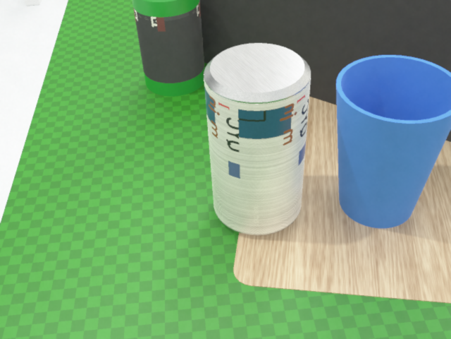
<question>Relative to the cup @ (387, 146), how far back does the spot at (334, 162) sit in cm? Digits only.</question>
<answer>11.6</answer>
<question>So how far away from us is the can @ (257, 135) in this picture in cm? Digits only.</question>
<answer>32.5</answer>
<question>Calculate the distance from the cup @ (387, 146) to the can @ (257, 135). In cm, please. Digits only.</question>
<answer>8.0</answer>
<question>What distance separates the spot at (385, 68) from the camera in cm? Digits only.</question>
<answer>37.4</answer>
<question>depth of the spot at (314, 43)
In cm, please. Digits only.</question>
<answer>48.1</answer>
